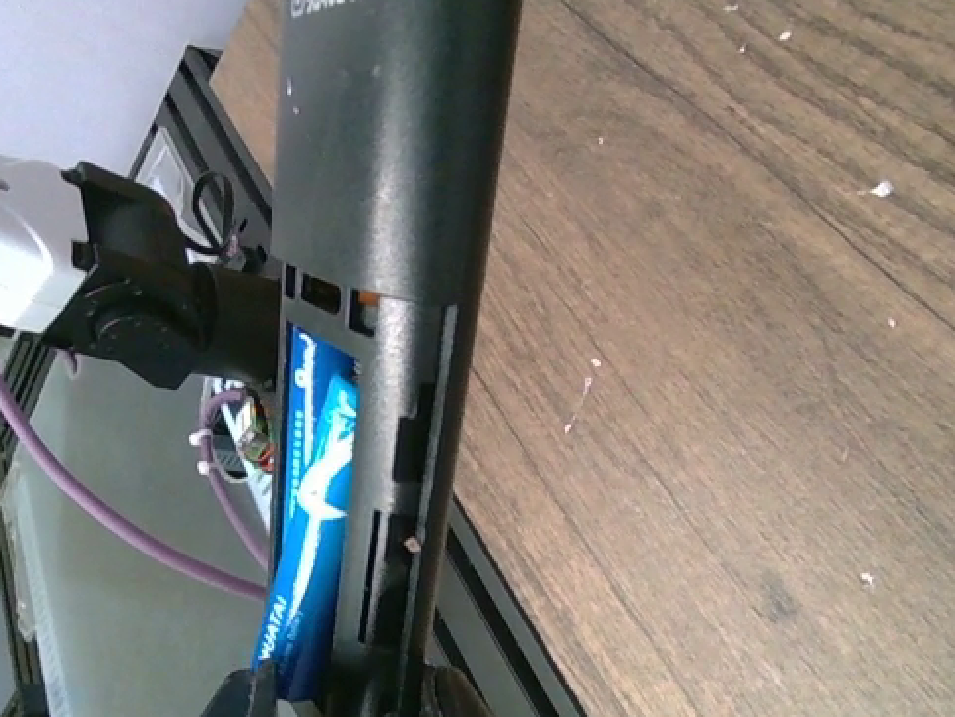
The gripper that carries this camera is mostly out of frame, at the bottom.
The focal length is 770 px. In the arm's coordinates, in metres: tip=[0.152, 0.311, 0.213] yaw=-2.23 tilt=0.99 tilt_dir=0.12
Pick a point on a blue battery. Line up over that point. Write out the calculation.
Blue battery: at (296, 633)
Where the gripper would land: (381, 712)
Offset right in the picture ≈ -0.005 m
Offset up in the picture ≈ 0.010 m
Picture right, in the arm's axes = (cos(yaw), sin(yaw)) = (cos(-2.23), sin(-2.23)) = (-0.612, -0.790)
Picture up, in the arm's axes = (-sin(yaw), cos(yaw)) = (0.790, -0.612)
Move = offset right × picture right + offset up × picture up = -0.005 × (-0.612, -0.790) + 0.010 × (0.790, -0.612) = (0.011, -0.002) m
Goal = tip + move = (0.152, 0.311) + (0.011, -0.002) = (0.163, 0.309) m
Distance to move = √(0.011² + (-0.002)²) = 0.011 m
Lined up before the move (within 0.02 m)? 0.011 < 0.02, so yes
